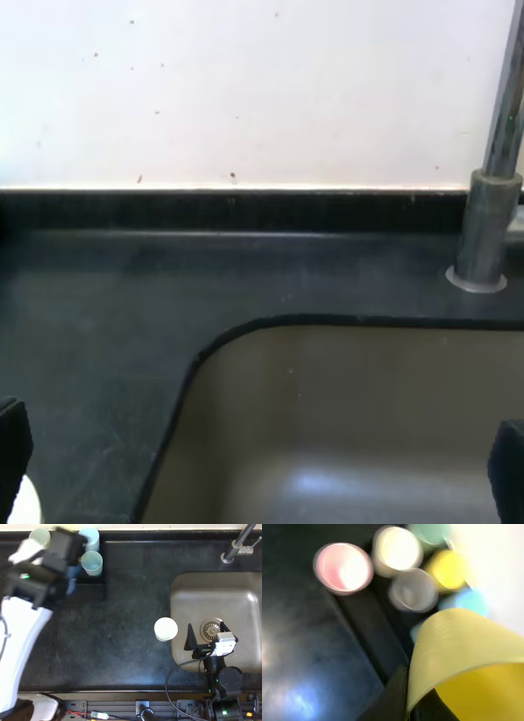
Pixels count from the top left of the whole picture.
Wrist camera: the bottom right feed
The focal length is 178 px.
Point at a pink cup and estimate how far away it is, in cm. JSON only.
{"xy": [343, 567], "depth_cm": 28.8}
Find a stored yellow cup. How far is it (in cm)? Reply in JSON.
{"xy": [447, 567], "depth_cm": 33.9}
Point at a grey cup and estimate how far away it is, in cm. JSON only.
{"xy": [413, 589], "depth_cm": 32.4}
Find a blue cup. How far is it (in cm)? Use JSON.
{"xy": [469, 600], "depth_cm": 34.8}
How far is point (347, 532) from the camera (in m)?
0.358
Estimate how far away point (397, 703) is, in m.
0.063
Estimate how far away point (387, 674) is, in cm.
36.3
